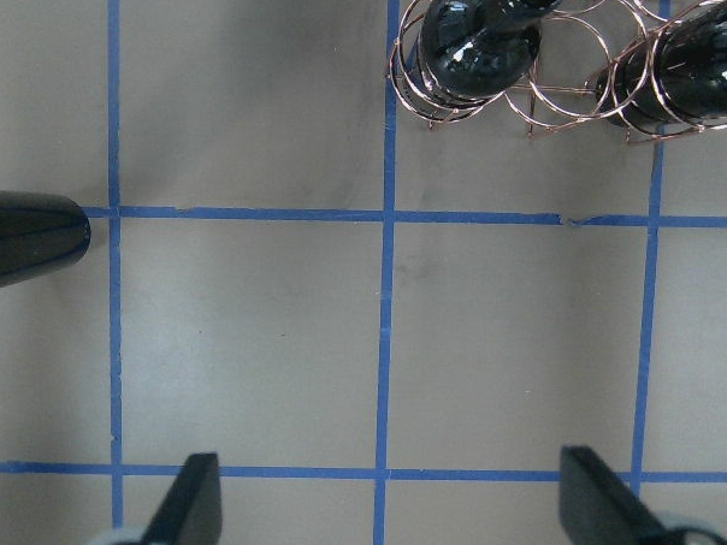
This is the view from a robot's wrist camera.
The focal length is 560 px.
In the direction the fingers point, how far is the bottle near (x=17, y=237) ahead of the jaws? No need to be exact.
About 9 inches
pointing at the bottle near (x=17, y=237): required horizontal and vertical move
No need to be exact.
9 inches left and 2 inches up
